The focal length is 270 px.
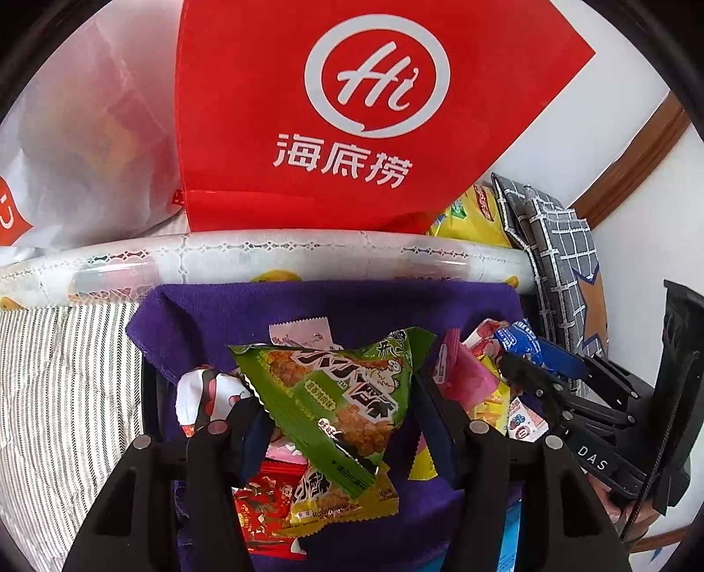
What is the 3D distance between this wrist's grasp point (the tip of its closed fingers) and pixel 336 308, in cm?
7.3

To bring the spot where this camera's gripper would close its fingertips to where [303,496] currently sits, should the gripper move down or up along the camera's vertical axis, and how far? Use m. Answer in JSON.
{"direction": "down", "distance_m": 0.063}

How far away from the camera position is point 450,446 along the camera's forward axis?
6.7 cm

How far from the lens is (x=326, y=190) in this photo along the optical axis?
0.186 metres

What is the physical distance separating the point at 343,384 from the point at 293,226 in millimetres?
158

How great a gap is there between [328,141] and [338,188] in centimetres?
4.2

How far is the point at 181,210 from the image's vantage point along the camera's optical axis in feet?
0.675

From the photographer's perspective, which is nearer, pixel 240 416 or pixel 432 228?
pixel 240 416

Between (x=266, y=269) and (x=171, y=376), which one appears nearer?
(x=171, y=376)

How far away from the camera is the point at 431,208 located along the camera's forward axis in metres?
0.218

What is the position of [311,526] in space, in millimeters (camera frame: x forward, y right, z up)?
(103, -19, -114)

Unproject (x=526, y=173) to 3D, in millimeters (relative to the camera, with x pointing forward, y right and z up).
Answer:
(331, 292, 215)

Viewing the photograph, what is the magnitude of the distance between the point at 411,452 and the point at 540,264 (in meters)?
0.270

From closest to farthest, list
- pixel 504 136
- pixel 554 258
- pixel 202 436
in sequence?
pixel 202 436
pixel 504 136
pixel 554 258

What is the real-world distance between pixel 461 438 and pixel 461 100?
0.588 ft

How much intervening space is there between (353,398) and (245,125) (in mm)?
156

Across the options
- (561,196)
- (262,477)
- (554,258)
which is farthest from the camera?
(561,196)

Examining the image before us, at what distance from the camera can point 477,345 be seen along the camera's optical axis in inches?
8.22

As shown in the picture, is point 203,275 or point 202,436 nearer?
point 202,436

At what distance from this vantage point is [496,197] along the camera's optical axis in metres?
0.325

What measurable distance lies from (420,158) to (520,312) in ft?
0.637

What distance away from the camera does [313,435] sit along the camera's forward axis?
7.7cm

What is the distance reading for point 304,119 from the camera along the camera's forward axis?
13.1cm

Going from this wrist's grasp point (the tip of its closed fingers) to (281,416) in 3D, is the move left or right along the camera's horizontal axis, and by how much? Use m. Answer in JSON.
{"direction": "left", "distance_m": 0.022}

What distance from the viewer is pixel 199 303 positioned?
0.491 feet

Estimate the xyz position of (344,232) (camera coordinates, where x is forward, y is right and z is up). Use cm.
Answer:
(18.5, -0.3, 5.1)

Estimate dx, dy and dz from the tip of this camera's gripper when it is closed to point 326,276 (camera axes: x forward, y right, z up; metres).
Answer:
(0.050, -0.014, 0.054)
